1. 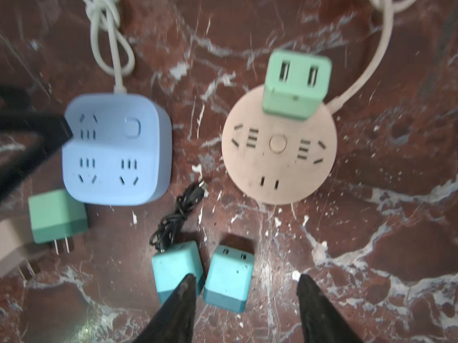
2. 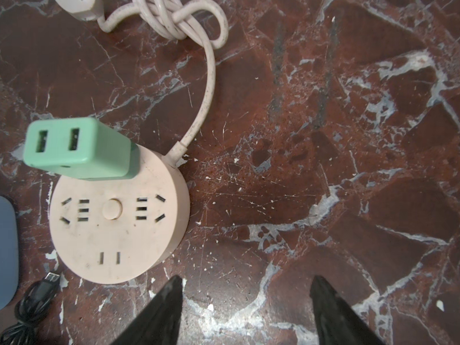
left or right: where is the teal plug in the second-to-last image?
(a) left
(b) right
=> (b)
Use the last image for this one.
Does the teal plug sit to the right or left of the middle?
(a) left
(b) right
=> (a)
